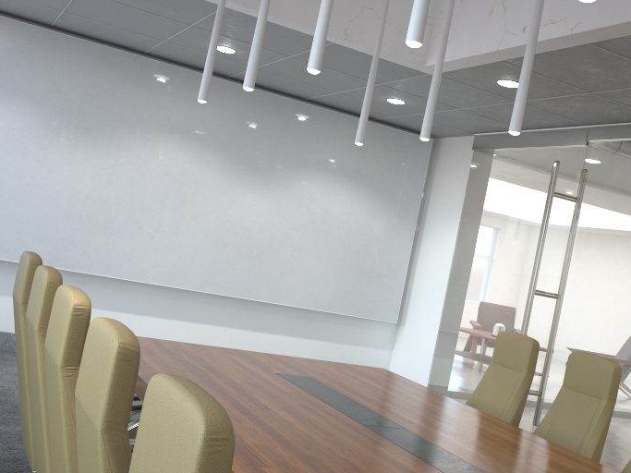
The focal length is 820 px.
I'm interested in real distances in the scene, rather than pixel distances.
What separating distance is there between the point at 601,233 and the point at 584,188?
56cm

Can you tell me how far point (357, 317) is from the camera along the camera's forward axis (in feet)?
35.1

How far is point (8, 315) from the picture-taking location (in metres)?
8.94

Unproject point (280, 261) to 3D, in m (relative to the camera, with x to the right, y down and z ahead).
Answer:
(-0.42, 0.31, 9.97)

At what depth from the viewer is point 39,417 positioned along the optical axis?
12.3 ft

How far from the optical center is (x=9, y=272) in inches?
351

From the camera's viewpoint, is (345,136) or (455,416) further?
(345,136)

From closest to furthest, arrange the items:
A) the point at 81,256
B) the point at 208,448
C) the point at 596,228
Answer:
the point at 208,448 → the point at 596,228 → the point at 81,256

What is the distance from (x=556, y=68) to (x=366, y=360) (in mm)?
5426

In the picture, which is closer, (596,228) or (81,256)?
(596,228)

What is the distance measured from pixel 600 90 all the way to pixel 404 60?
1.68 m

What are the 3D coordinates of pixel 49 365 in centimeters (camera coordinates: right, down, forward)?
(-103, 50, 320)

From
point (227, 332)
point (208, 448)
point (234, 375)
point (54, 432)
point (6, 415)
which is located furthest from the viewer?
point (227, 332)

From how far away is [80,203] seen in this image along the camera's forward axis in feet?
29.4

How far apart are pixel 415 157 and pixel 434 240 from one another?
3.66 ft

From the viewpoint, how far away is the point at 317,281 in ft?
33.5

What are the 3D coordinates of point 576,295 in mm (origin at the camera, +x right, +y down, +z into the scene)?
(2582, 579, 8004)

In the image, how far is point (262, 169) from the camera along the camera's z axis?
980 centimetres

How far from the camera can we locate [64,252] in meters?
8.93

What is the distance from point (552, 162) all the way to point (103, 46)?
499 cm

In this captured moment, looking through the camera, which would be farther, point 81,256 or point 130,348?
point 81,256

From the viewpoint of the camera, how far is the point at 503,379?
6.02 m

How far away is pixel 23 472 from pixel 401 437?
257cm
